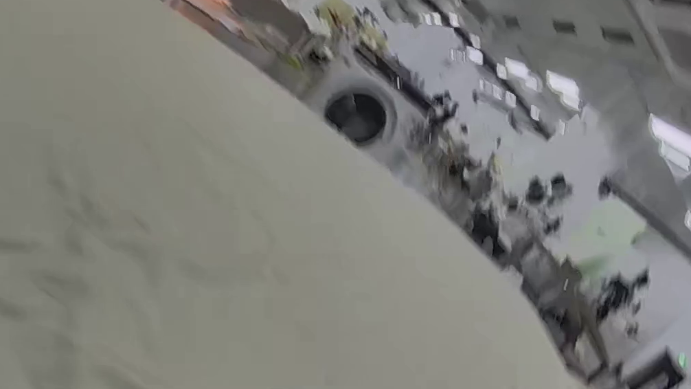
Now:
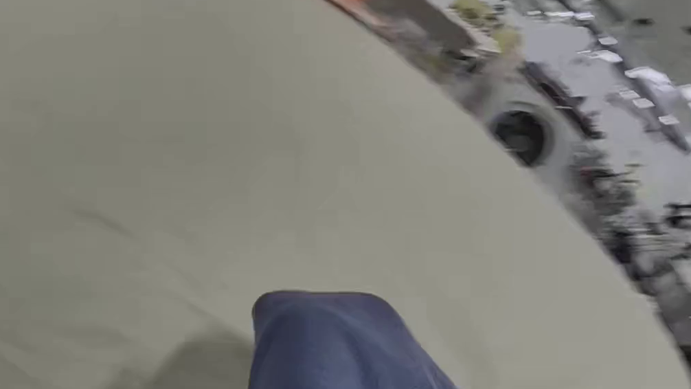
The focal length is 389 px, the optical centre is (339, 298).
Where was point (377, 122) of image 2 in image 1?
[104, 52]
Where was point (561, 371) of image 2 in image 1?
[257, 247]
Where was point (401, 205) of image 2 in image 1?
[78, 97]
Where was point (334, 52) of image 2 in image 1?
[101, 10]
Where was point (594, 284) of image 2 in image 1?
[380, 210]
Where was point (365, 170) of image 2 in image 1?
[53, 75]
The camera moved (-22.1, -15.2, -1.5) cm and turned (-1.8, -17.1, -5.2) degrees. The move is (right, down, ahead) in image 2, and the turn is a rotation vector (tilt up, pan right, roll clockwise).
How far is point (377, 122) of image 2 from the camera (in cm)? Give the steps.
Match in image 1: (104, 52)
Lens distortion: too large to triangulate
Depth ≈ 50.2 cm
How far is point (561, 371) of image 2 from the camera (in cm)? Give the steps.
Match in image 1: (257, 247)
Lens distortion: too large to triangulate
Depth ≈ 40.5 cm
